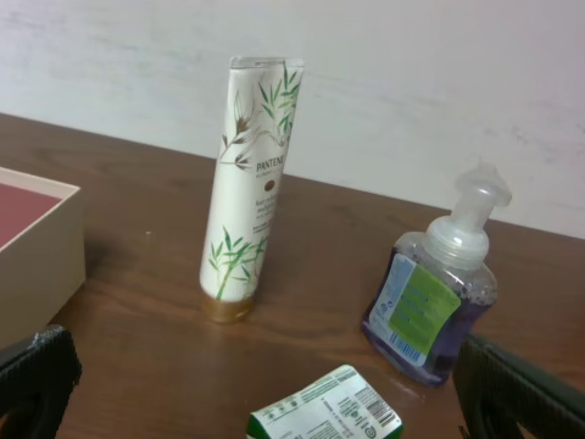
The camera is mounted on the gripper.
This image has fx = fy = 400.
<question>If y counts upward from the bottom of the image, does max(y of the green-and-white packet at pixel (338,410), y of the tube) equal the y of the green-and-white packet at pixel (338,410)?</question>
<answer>No.</answer>
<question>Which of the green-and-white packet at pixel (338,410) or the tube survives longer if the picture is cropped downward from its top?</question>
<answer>The green-and-white packet.</answer>
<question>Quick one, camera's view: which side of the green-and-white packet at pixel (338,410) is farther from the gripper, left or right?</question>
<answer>Right.</answer>
